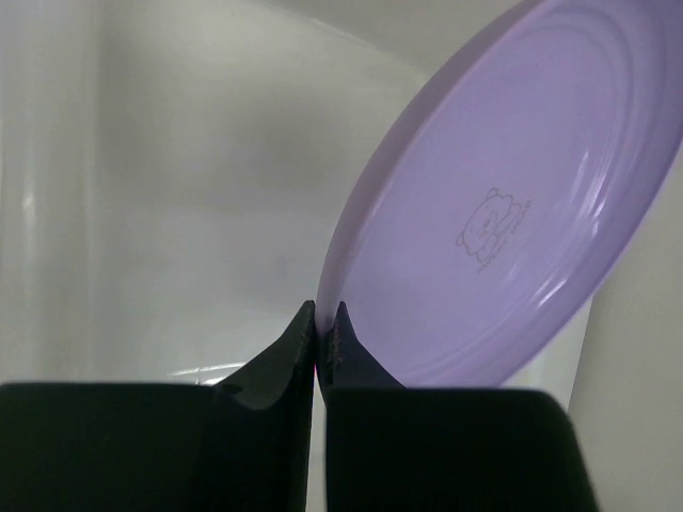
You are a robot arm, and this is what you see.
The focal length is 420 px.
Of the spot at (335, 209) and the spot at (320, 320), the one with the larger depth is the spot at (335, 209).
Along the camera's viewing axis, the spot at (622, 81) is 16.0 cm out.
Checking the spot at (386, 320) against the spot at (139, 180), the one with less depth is the spot at (386, 320).
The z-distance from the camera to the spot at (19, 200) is 20.1 cm.
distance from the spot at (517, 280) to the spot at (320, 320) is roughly 13.4 cm
